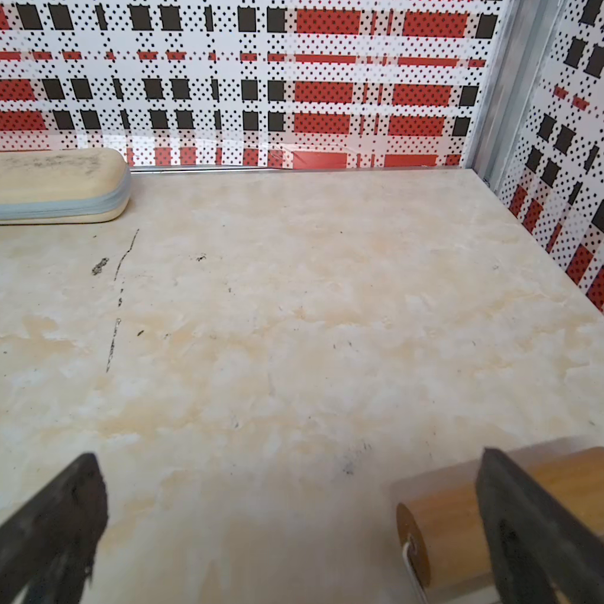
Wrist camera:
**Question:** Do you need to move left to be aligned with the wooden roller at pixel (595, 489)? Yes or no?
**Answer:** no

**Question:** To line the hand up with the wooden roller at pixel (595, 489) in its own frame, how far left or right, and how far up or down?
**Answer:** It's 5.1 in right and 2.9 in down in the gripper's frame.

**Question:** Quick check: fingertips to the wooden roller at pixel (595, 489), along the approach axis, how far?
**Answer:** About 1.9 in, forward only.

